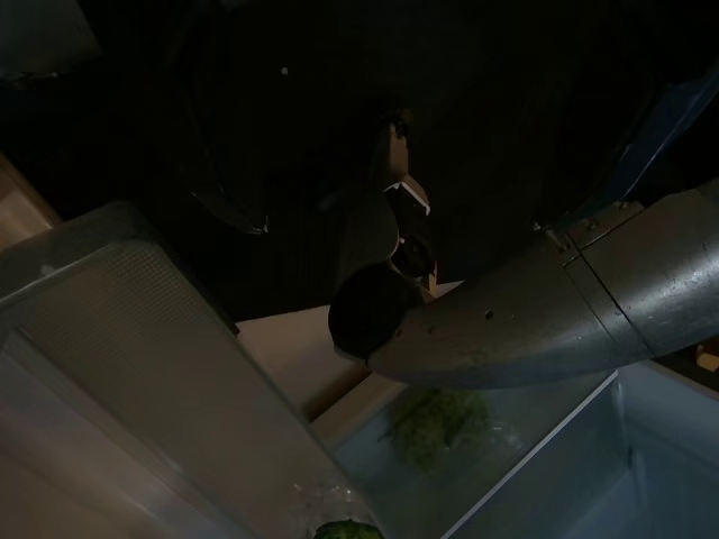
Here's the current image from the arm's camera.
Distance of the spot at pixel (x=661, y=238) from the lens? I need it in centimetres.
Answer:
21.4 cm
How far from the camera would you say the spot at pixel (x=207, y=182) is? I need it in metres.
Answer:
0.085 m
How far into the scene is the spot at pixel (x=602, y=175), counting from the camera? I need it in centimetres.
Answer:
8.5 cm
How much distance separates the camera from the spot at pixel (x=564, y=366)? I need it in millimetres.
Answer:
258 mm
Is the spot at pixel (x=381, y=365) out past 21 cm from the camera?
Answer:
Yes
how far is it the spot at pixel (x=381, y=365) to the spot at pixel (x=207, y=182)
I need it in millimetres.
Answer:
268 mm
